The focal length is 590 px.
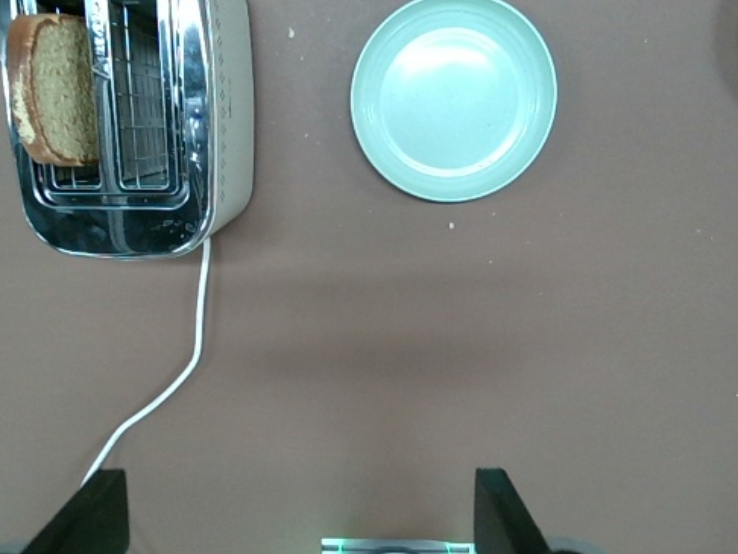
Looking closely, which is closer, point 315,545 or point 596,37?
point 596,37

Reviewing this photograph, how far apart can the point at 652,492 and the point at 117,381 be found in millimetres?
636

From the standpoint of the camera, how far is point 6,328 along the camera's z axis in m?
0.65

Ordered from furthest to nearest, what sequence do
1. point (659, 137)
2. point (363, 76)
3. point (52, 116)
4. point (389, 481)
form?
point (389, 481) > point (659, 137) > point (363, 76) > point (52, 116)

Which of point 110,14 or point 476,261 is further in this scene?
point 476,261

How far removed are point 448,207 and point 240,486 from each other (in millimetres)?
410

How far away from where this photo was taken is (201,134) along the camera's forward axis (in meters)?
0.42

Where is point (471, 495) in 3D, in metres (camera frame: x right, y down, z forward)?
(0.121, 0.259, 0.709)

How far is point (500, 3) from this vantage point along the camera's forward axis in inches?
21.55

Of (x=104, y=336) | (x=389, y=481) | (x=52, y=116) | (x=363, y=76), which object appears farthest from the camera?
(x=389, y=481)

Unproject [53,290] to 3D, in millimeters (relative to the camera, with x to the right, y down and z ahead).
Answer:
(-352, 15, 639)

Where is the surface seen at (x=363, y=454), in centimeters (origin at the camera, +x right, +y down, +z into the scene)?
(-0.7, 20.7, 69.4)

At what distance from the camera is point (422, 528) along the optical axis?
0.72 metres

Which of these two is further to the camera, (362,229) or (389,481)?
(389,481)

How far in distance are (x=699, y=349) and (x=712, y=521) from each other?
0.22 m

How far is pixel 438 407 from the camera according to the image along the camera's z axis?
67.9 cm

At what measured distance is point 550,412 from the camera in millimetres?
682

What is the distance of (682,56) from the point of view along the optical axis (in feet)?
1.92

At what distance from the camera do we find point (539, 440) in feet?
2.27

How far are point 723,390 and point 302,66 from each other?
58.1 centimetres

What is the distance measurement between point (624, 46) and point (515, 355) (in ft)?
1.11

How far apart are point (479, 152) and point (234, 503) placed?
0.50m

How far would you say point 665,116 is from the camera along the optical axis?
1.964 feet
